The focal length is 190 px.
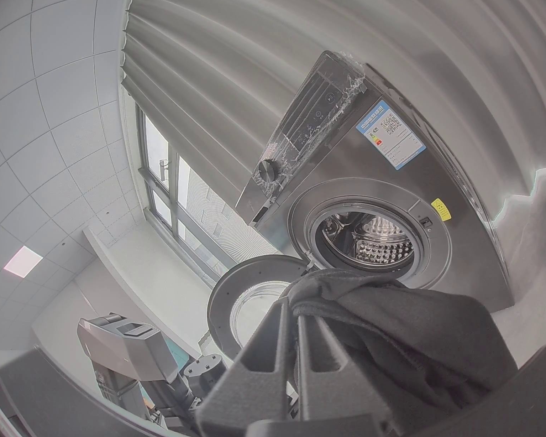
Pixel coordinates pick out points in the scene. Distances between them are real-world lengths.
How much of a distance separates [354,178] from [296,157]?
0.428ft

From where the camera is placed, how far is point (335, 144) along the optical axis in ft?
1.044

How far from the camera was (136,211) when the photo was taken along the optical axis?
3.377 meters

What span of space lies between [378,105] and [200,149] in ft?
4.030

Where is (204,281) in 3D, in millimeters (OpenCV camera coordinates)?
(-1463, 1350, 3775)

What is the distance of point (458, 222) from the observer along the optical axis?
0.254 metres

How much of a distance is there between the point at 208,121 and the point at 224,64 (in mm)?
359

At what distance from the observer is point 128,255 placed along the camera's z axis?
3.299 metres

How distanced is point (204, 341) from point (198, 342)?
134 millimetres

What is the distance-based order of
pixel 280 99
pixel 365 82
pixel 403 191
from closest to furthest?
pixel 365 82 → pixel 403 191 → pixel 280 99

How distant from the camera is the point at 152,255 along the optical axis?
11.641 feet

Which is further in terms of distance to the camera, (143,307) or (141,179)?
(141,179)

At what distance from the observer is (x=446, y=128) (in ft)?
1.398

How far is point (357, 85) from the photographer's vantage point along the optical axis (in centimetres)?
22.3

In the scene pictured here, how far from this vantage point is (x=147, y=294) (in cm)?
315.0

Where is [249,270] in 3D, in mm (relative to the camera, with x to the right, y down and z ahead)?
(-77, 166, 591)

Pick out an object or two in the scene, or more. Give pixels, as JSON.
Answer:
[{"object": "garment", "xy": [406, 336]}]

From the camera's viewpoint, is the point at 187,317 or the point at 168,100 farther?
the point at 187,317
